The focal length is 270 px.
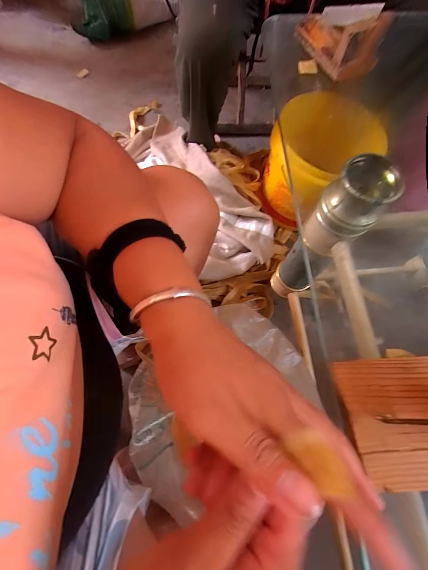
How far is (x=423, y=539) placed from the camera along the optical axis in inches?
7.82

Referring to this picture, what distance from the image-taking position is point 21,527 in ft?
0.487

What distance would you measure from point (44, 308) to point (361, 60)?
0.466 m

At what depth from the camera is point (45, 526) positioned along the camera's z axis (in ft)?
0.529

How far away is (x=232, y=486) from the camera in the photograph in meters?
0.136

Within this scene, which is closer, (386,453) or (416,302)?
(386,453)

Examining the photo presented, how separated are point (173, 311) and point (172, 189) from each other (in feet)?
0.647

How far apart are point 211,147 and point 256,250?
1.106ft

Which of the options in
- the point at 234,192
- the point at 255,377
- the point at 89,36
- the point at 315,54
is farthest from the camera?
the point at 89,36

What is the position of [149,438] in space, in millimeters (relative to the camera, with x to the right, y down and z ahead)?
(-108, 260, 451)

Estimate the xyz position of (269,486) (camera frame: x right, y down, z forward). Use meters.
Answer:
(0.024, 0.089, 0.118)

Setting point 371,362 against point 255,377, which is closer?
point 255,377

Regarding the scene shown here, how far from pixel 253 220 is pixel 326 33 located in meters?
0.350

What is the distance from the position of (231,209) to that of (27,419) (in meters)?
0.563

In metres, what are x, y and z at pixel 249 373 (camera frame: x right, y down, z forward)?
(0.020, 0.049, 0.149)

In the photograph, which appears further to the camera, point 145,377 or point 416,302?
point 416,302

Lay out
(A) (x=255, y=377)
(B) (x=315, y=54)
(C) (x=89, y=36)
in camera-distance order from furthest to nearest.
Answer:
(C) (x=89, y=36) > (B) (x=315, y=54) > (A) (x=255, y=377)

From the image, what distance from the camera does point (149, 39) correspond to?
105.1 cm

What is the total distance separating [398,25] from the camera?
472 mm

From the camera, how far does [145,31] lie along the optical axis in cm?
107.7

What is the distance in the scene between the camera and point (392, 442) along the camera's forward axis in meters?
0.190

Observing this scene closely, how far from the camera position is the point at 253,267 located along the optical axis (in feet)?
2.257

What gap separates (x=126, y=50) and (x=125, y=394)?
48.95 inches
